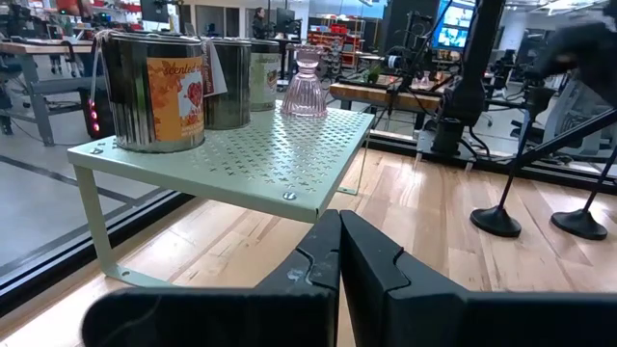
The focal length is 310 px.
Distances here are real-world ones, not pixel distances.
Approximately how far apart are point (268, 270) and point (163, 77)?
0.220 meters

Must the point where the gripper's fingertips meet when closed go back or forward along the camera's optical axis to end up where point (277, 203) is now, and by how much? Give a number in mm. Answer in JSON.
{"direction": "forward", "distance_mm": 94}

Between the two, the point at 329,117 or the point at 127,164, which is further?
the point at 329,117

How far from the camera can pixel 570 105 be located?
233.9cm

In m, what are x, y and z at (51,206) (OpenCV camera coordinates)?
(-1.566, 0.187, 1.863)

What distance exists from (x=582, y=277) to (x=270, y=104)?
1.490 feet

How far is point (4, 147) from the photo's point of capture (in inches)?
100.23

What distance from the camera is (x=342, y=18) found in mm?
3674

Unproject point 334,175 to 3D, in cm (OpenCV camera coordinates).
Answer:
(1.8, 0.0, 24.9)

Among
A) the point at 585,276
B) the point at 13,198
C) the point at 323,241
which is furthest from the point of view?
the point at 13,198

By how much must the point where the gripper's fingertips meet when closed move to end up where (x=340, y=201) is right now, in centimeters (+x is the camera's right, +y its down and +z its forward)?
(3.7, 2.3, 39.3)

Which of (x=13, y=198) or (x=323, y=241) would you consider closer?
(x=323, y=241)

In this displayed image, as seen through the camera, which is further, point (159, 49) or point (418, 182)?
point (418, 182)

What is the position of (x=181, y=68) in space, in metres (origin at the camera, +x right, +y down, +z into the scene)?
(-0.104, -0.086, 0.250)

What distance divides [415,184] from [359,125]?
244mm

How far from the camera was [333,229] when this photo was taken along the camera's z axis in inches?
3.46

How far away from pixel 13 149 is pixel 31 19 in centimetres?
105.6

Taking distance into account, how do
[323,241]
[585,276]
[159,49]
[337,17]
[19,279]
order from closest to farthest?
[323,241], [159,49], [19,279], [585,276], [337,17]

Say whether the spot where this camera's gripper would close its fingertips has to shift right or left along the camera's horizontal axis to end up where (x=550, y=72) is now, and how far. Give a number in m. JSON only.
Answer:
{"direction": "right", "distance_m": 0.258}

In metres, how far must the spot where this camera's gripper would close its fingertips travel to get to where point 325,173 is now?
0.144

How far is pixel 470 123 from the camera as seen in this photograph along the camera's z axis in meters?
0.672

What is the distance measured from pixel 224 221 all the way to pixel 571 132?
0.647 m

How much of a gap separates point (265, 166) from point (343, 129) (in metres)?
0.157

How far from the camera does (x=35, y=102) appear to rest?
257.4cm

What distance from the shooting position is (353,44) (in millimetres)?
3706

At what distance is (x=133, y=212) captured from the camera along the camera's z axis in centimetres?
40.5

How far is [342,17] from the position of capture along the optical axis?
3671 millimetres
